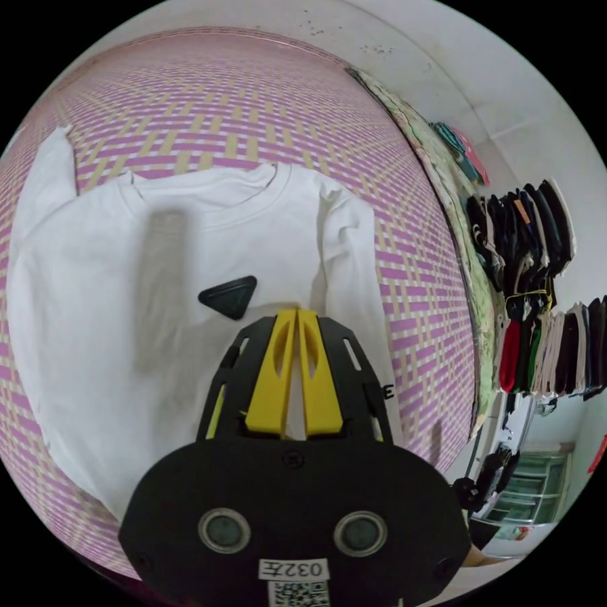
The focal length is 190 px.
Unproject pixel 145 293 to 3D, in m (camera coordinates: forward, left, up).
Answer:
(0.134, 0.139, 0.010)

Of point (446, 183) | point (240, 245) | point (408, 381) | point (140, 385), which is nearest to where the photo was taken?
point (140, 385)

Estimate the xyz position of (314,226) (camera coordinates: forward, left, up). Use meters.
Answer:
(0.230, -0.013, 0.097)

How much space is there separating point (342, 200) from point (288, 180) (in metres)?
0.09

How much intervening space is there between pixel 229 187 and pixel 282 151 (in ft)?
0.47

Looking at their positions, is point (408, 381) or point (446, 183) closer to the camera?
point (408, 381)

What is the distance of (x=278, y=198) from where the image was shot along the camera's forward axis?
0.695 feet

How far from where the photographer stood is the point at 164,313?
0.463 feet

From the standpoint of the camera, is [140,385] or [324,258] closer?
[140,385]

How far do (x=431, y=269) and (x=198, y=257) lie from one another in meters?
0.46

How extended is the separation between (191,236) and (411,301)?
351 mm

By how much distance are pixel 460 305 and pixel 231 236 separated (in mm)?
628

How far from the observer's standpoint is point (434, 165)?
569mm

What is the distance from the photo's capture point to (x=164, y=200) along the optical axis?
151mm

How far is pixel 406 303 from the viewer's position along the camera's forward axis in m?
0.31

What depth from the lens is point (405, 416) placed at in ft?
0.87

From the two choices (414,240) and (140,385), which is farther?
(414,240)

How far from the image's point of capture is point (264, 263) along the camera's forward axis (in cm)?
19.0

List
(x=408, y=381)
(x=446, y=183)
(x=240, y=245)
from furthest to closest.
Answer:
(x=446, y=183) → (x=408, y=381) → (x=240, y=245)

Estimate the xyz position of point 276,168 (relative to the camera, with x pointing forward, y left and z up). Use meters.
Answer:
(0.221, 0.036, 0.183)

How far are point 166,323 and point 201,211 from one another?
0.12 m

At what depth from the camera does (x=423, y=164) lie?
576mm

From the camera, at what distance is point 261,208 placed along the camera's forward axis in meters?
0.20
